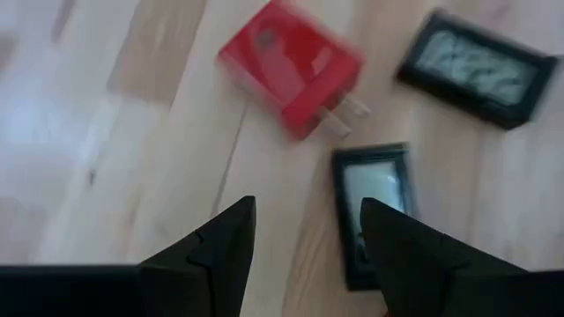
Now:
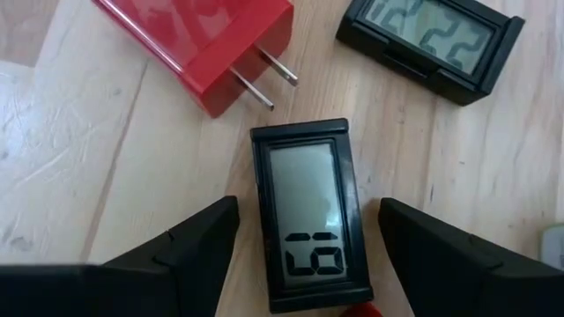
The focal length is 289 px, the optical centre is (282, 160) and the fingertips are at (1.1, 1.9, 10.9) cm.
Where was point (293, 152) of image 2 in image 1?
[363, 168]
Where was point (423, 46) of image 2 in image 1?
[471, 82]
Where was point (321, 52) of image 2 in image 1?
[382, 89]
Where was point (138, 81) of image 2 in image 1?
[241, 117]
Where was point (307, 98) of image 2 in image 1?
[371, 126]
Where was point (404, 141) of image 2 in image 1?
[456, 160]
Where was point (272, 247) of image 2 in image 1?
[348, 242]
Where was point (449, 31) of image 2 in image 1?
[495, 69]
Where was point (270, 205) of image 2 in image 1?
[347, 209]
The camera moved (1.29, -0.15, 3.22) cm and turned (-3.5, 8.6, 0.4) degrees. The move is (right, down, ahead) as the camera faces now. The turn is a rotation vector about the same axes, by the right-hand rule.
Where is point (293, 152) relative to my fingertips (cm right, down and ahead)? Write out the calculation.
Same point in image 1: (363, 168)
Lens distortion: small
Without the rotation = (363, 168) rotated by (3.5, -8.6, -0.4) degrees = (318, 150)
Parallax in x = 318 - 293 = 25 px
Pixels from centre = 318 - 282 = 36 px
Depth = (focal length * move right - pixels from centre * move ahead) / parallax = (289 * 1.29 - 36 * 3.22) / 25 = (372.81 - 115.92) / 25 = 256.89 / 25 = 10.3 cm
Right of the camera = (x - centre x) * depth / focal length = (293 - 282) * 10.3 / 289 = 0.4 cm
Down from the camera = (y - centre y) * depth / focal length = (152 - 160) * 10.3 / 289 = -0.3 cm
From the fingertips = (right, down, depth) - fingertips = (0.4, -0.3, 10.3) - (1.1, 1.9, 10.9) = (-0.7, -2.2, -0.6) cm
If I closed now, would that point be between the fingertips? no
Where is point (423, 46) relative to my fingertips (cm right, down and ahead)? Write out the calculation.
Same point in image 1: (471, 82)
Lens distortion: small
Without the rotation = (471, 82) rotated by (3.5, -8.6, -0.4) degrees = (416, 69)
Parallax in y = 69 - 46 = 23 px
Pixels from centre = 69 - 160 = -91 px
Depth = (focal length * move down - pixels from centre * move ahead) / parallax = (289 * (-0.15) - (-91) * 3.22) / 23 = (-43.35 - (-293.02)) / 23 = 249.67 / 23 = 10.9 cm
Right of the camera = (x - centre x) * depth / focal length = (423 - 282) * 10.9 / 289 = 5.3 cm
Down from the camera = (y - centre y) * depth / focal length = (46 - 160) * 10.9 / 289 = -4.3 cm
From the fingertips = (right, down, depth) - fingertips = (5.3, -4.3, 10.9) - (1.1, 1.9, 10.9) = (4.2, -6.2, 0.0) cm
If I closed now, would that point be between the fingertips? no
